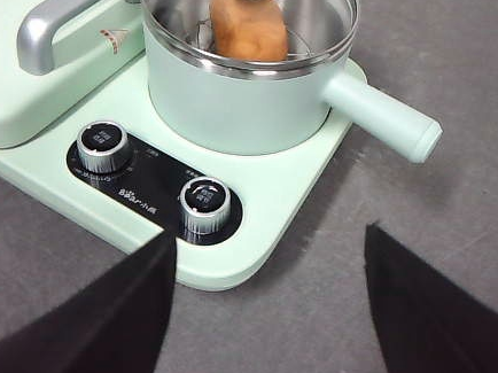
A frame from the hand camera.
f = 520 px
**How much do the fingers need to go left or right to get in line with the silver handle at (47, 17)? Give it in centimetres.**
Around 15.3 cm left.

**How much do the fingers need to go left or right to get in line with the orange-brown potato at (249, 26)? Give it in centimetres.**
Around 1.5 cm left.

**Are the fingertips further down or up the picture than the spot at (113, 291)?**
In the picture, the fingertips appear further up.

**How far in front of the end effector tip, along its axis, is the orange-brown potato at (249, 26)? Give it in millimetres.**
261 mm along the approach axis.

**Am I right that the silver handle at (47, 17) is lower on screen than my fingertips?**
No.

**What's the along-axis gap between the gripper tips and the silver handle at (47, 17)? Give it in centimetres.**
Estimated 25.4 cm.

